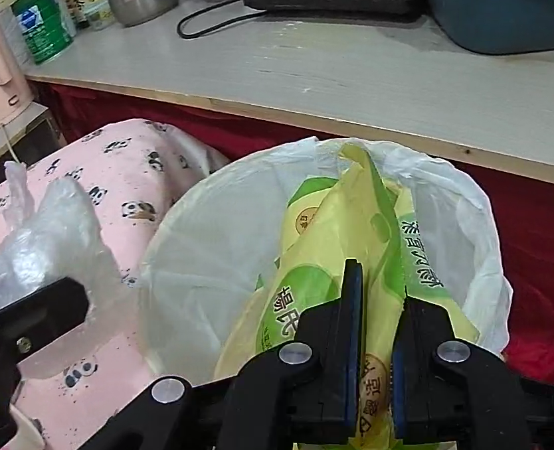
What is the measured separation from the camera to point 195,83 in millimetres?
473

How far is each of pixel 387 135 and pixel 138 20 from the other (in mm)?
743

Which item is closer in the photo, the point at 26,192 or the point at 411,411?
the point at 411,411

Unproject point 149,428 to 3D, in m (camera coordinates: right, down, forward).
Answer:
(-0.025, 0.037, 0.066)

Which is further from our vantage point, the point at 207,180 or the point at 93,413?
the point at 207,180

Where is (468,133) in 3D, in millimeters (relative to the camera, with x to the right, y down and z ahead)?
(145, -69, 285)

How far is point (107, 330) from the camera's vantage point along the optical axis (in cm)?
16.6

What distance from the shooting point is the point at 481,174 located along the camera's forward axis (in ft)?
0.96

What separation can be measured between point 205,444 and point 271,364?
2.3cm

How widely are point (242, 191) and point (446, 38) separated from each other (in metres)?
0.29

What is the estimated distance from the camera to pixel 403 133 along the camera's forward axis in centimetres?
30.6

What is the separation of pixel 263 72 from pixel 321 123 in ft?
0.45

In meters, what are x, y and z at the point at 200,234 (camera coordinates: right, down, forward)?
(-0.065, 0.009, 0.349)

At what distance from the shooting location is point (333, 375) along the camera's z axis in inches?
3.12

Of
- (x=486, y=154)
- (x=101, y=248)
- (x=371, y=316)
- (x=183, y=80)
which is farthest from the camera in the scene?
(x=183, y=80)

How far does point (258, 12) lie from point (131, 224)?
1.402 ft

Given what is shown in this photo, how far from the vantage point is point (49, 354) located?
147 mm

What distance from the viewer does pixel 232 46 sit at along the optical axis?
535 mm

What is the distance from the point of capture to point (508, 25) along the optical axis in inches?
12.55

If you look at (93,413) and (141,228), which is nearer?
(93,413)

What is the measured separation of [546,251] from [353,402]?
0.46 meters

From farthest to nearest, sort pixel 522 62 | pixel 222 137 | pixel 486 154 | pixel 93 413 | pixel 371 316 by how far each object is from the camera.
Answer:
pixel 222 137 → pixel 522 62 → pixel 486 154 → pixel 93 413 → pixel 371 316

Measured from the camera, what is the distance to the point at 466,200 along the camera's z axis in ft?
0.82
